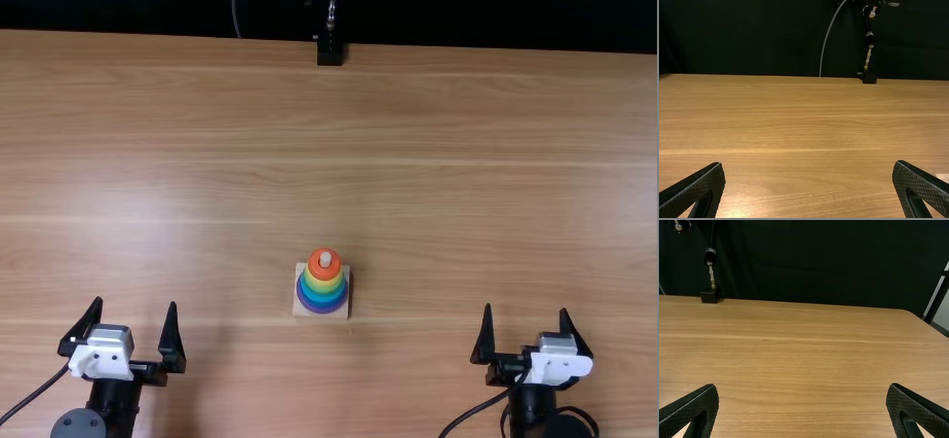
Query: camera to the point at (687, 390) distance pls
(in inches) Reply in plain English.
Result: The camera is 10.6 inches from the point at (687, 390).
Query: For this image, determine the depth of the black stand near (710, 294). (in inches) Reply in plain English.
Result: Maybe 21.4 inches.
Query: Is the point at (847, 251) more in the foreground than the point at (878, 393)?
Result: No.
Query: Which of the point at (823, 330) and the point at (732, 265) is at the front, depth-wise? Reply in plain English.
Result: I'd say the point at (823, 330).
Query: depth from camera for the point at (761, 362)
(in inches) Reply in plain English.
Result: 13.5 inches or so.
